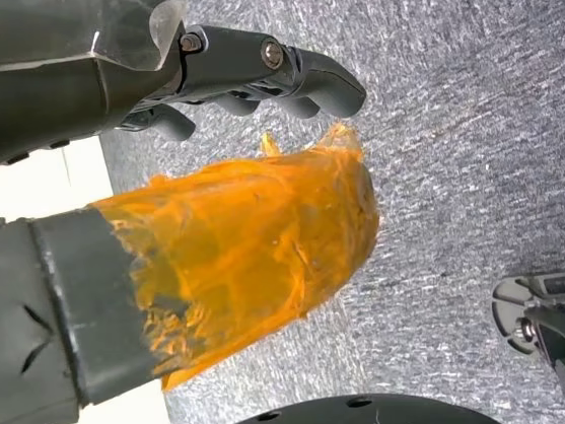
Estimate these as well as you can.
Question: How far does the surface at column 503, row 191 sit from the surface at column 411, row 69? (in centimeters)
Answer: They're about 19.0 cm apart.

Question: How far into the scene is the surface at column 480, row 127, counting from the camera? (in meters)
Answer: That's 0.536 m.

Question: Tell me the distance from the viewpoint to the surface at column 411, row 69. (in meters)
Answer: Approximately 0.578 m.

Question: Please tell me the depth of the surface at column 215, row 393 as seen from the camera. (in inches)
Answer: Maybe 40.6 in.

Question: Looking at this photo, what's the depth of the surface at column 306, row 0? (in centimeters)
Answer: 65.7 cm or so.

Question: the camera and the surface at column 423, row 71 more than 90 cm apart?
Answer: no

